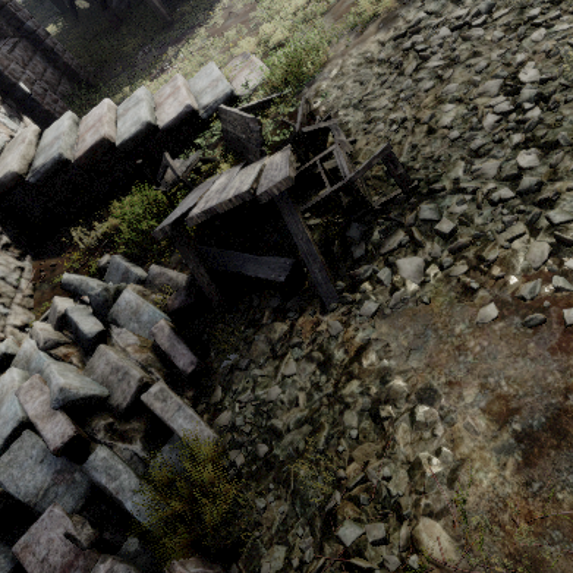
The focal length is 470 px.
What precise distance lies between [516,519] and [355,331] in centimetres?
174

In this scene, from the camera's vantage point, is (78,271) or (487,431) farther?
(78,271)

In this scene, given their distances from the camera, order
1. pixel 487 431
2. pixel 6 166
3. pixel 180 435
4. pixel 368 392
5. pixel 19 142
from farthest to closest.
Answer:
1. pixel 19 142
2. pixel 6 166
3. pixel 180 435
4. pixel 368 392
5. pixel 487 431

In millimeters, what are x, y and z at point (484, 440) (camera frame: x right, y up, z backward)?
(1206, -920, -2850)

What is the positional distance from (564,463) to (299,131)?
411cm

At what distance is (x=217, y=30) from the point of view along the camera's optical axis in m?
13.6

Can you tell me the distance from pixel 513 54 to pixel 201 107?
220 inches

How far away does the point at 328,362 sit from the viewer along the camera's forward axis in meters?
3.90

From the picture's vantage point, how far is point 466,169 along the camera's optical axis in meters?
4.09

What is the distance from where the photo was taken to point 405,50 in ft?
19.1

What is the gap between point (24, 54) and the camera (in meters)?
13.9

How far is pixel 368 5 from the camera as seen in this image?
695 centimetres

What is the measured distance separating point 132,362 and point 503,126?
14.1 ft

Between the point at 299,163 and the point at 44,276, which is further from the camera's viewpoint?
the point at 44,276

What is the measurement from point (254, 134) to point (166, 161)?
1.44 meters

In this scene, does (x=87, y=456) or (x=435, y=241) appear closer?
(x=435, y=241)

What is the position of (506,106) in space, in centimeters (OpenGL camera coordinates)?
(207, 170, -415)

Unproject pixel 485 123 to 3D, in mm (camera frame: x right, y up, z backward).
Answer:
(1889, 1546, -4203)

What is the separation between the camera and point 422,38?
5713 mm

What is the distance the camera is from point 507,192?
3639 millimetres

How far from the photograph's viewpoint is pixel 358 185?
4301 millimetres

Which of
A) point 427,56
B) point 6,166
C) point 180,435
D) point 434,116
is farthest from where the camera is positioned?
point 6,166

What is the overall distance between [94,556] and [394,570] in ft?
8.03
